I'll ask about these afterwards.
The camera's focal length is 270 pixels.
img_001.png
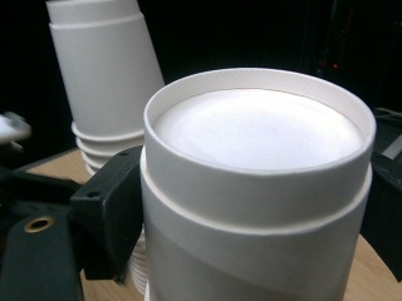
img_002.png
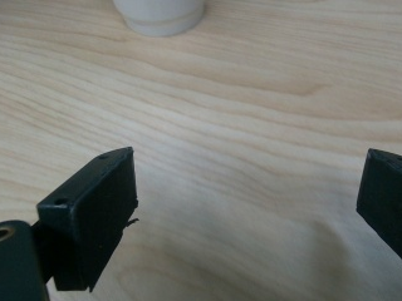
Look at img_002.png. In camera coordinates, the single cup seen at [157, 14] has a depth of 17.9 centimeters.
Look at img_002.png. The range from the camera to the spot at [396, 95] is 14.4 centimeters.
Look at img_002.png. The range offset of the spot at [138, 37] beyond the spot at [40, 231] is 13.1 centimeters.
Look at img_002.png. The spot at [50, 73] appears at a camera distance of 18.0 centimeters.
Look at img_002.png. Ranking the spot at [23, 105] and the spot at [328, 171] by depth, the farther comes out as the spot at [23, 105].
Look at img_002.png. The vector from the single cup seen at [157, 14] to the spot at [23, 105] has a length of 9.9 centimeters.
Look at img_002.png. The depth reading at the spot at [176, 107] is 15.3 centimeters.
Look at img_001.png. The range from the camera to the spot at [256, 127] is 7.8 centimeters.
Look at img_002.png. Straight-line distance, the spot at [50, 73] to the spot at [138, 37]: 6.2 centimeters.
